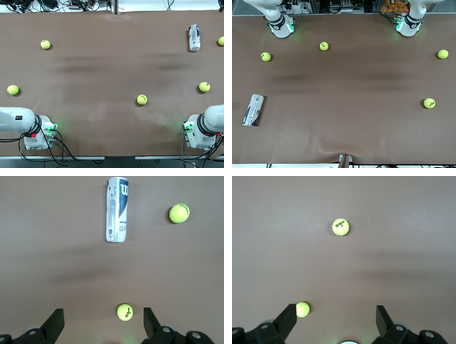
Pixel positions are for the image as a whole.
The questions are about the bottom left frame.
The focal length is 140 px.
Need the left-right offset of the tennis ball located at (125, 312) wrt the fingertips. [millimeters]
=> 67 millimeters right
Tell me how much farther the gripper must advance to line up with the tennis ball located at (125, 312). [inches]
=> ~15.5 inches
